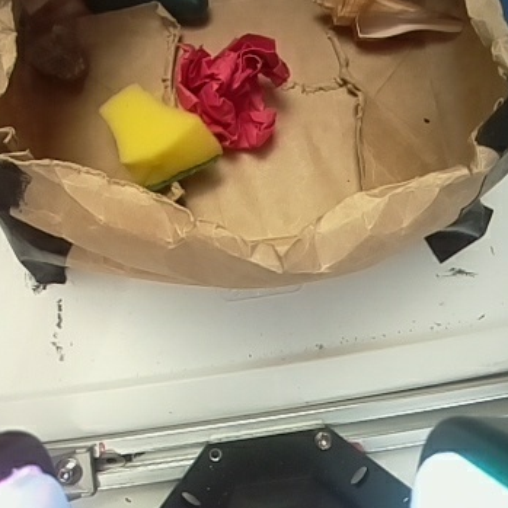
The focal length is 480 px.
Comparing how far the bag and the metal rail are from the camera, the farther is the metal rail.
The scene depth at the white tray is 282 millimeters.
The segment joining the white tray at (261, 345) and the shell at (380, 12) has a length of 205 millimeters.
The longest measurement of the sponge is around 59 millimeters.
